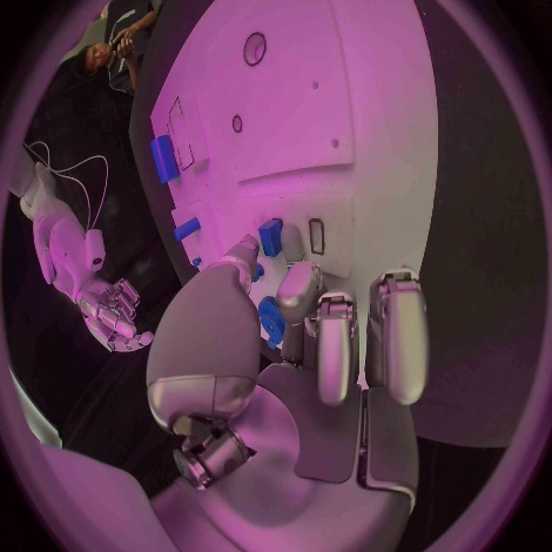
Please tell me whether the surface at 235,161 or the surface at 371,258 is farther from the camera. the surface at 235,161
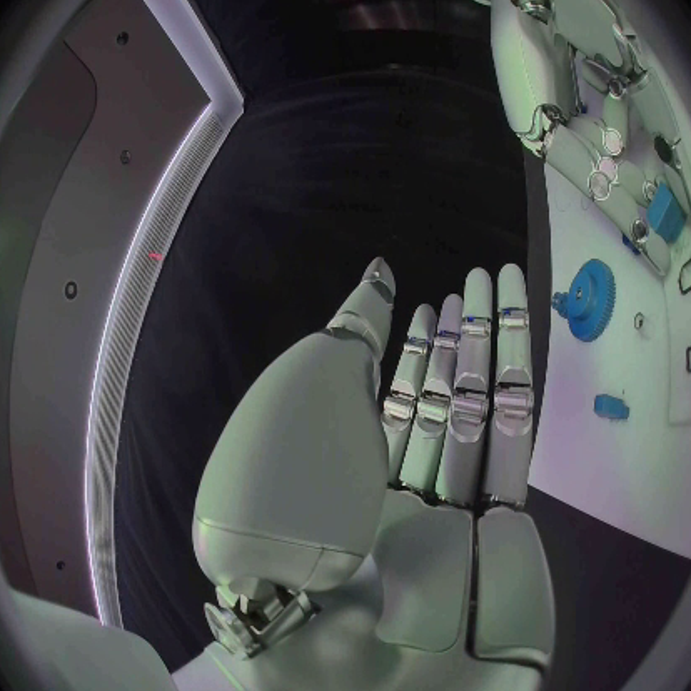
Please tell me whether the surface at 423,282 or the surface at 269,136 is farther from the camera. the surface at 269,136
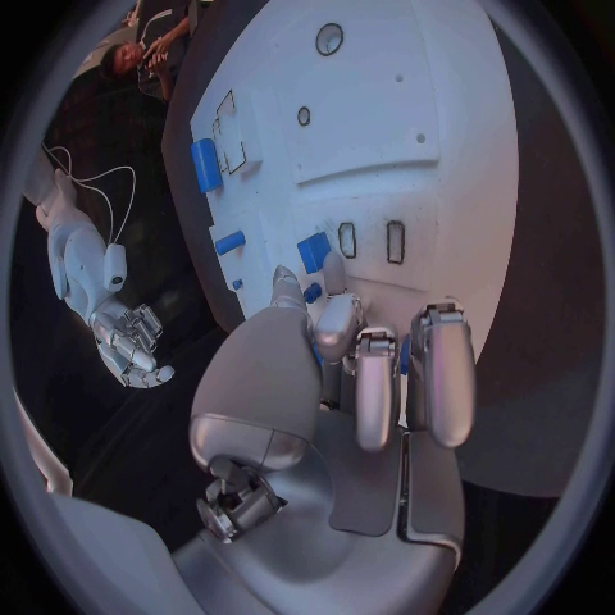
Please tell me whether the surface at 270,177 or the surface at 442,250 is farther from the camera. the surface at 270,177
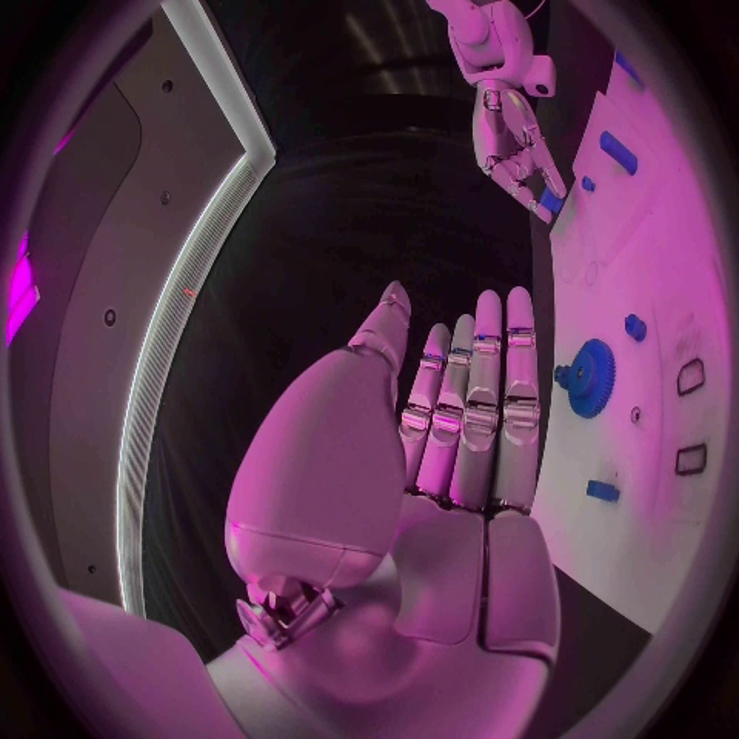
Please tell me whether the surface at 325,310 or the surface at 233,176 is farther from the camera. the surface at 233,176
